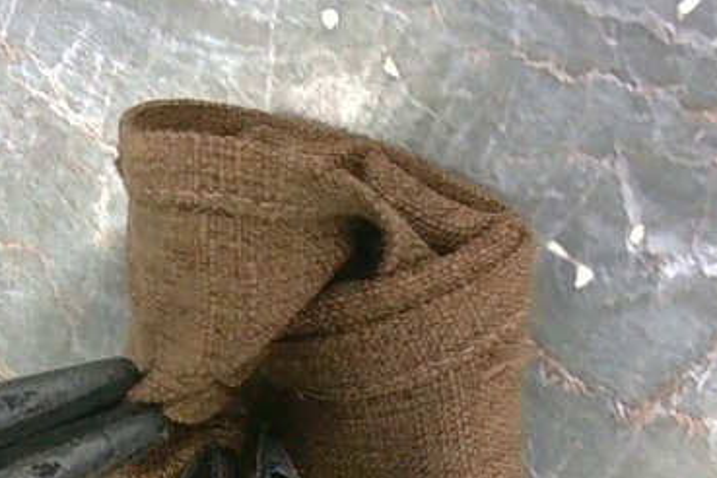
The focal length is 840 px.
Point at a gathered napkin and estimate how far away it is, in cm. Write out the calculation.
Position in the image: (327, 263)
Endpoints: (128, 339), (523, 366)
Span in the image = √((523 − 128)² + (366 − 339)²) = 396 px
Physical span ≈ 6.2 cm
Depth = focal length × physical span ÷ span in the image = 840 × 6.2 ÷ 396 = 13.2 cm
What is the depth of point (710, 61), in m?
0.126
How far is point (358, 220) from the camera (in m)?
0.123
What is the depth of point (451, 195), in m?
0.134
